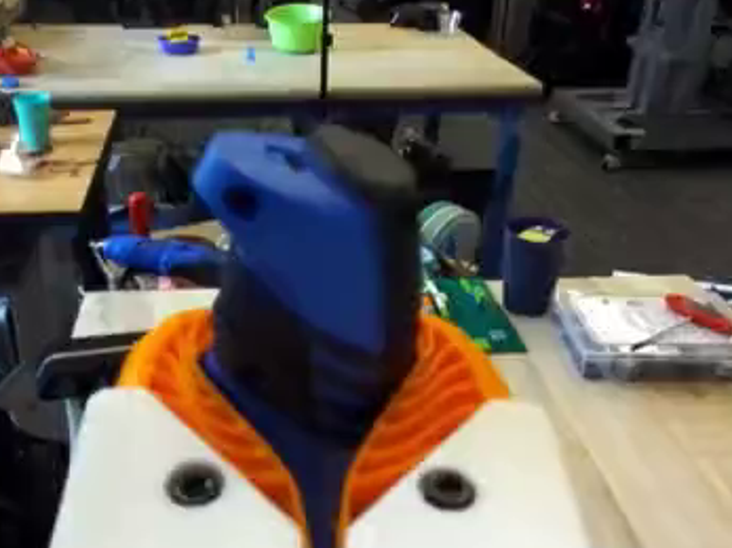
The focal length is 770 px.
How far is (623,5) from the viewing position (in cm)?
416.8

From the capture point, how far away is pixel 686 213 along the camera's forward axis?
299.3 centimetres

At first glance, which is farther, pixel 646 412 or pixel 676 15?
pixel 676 15

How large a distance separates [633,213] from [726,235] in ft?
1.03

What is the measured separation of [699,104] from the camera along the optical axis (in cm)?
386.0

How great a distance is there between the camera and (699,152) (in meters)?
3.57

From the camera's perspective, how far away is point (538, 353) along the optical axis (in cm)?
80.9

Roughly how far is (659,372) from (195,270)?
0.59 meters

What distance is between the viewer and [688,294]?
0.91m

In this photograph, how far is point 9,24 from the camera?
234.5 centimetres

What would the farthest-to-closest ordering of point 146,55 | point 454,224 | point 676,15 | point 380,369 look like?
point 676,15
point 146,55
point 454,224
point 380,369

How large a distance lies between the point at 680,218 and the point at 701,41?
3.602 feet

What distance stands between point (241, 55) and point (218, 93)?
14.15 inches

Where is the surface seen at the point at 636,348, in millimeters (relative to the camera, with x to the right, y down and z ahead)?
(262, 73, 783)

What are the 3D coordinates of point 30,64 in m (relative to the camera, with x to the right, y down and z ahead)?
(-0.894, -0.561, 1.987)

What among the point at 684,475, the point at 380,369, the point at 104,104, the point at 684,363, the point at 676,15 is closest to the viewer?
the point at 380,369

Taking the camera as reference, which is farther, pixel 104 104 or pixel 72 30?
pixel 72 30

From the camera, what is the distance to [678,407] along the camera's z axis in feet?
2.45

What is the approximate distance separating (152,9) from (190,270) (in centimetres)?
221.9

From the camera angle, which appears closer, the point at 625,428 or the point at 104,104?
the point at 625,428

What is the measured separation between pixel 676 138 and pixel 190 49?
222.3 cm

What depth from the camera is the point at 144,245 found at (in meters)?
1.07

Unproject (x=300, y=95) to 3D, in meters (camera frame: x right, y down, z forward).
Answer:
(-0.170, -0.458, 1.973)
